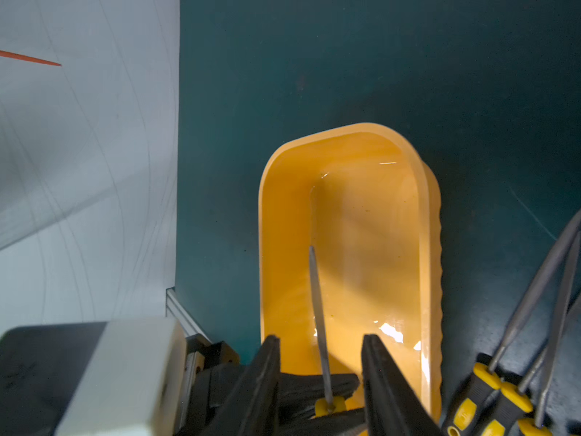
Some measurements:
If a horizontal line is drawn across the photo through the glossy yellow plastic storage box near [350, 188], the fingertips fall below it.
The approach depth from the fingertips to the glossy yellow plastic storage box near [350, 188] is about 17 cm.
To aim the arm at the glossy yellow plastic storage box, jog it 4 cm right and 0 cm up.
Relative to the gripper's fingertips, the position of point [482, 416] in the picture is lower.
